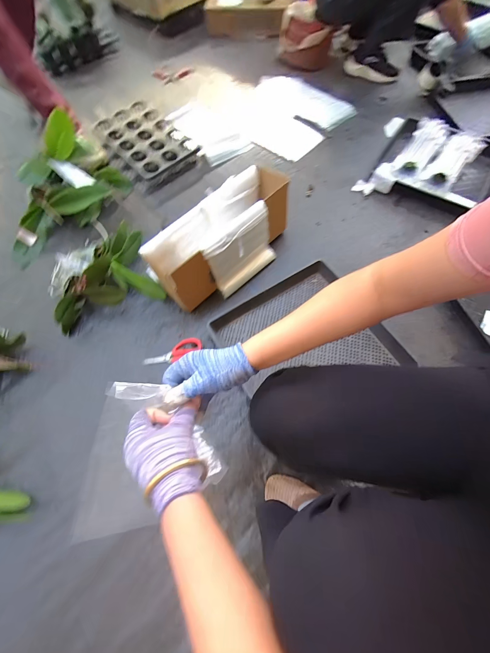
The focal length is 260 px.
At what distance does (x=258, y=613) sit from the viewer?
204mm

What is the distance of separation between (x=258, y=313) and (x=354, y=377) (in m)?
0.424

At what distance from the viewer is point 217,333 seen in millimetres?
755

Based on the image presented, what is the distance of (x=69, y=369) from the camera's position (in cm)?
76.2

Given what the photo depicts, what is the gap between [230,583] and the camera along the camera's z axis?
0.709ft

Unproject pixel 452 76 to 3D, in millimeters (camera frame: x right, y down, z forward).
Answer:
(876, -1058, 1083)

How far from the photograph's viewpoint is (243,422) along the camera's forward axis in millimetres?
667

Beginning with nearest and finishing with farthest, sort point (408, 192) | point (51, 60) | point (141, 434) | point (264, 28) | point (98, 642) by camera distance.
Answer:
point (141, 434)
point (98, 642)
point (408, 192)
point (51, 60)
point (264, 28)

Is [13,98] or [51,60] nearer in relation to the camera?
[13,98]

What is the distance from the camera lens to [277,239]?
0.854m

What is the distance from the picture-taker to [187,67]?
4.741 feet

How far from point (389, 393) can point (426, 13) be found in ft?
5.927

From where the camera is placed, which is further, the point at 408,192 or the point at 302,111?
the point at 302,111

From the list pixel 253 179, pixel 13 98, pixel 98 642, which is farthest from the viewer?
pixel 13 98

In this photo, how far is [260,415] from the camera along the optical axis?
0.388 metres

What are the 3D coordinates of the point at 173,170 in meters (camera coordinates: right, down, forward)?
(-0.288, -0.630, 1.039)

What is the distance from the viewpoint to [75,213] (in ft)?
2.851

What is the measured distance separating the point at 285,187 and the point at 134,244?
494mm

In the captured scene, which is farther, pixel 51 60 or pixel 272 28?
pixel 272 28

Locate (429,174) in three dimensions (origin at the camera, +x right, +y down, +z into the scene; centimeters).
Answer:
(63.3, -52.0, 87.9)

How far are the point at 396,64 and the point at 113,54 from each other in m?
1.552

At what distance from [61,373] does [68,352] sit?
6.3 cm

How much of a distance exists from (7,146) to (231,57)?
4.835ft
